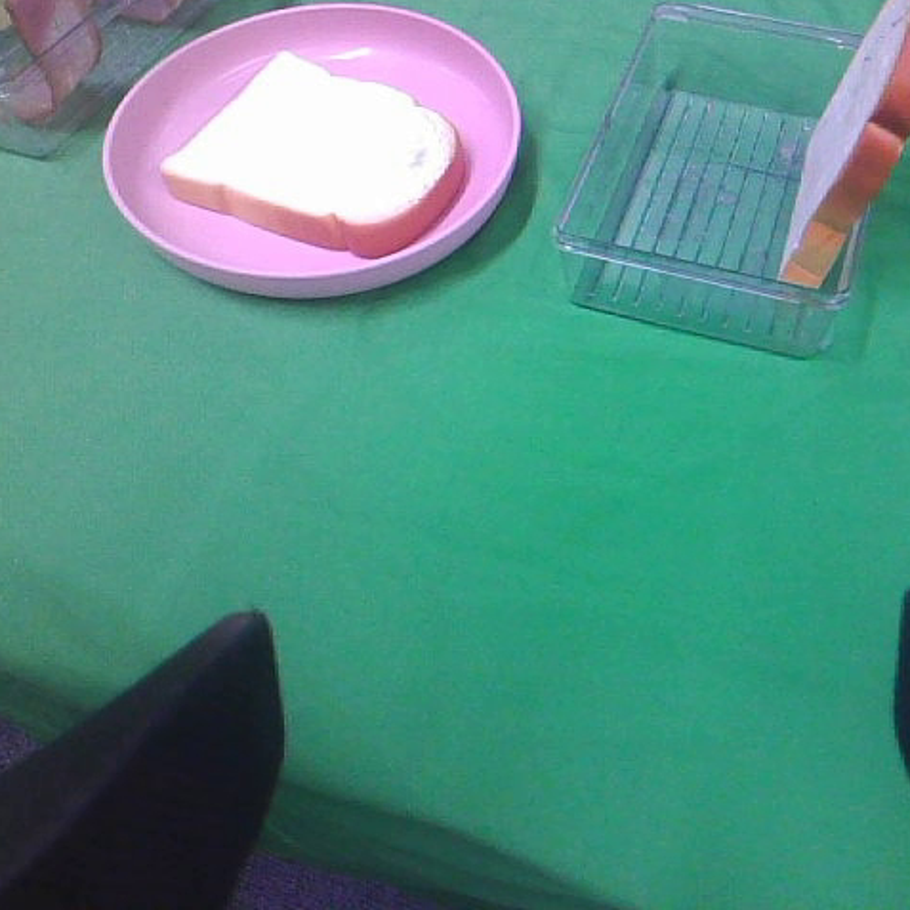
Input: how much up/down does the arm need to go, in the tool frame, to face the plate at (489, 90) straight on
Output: 5.4 cm up.
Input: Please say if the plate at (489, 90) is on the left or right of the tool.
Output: Left.
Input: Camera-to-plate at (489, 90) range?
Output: 50.7 cm.
